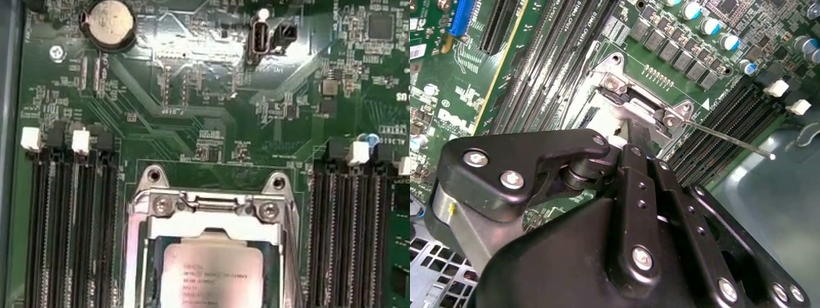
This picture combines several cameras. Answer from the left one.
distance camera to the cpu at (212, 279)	0.172 m
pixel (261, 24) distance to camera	0.177 m
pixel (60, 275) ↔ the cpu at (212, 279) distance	0.067 m
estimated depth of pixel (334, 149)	0.169 m
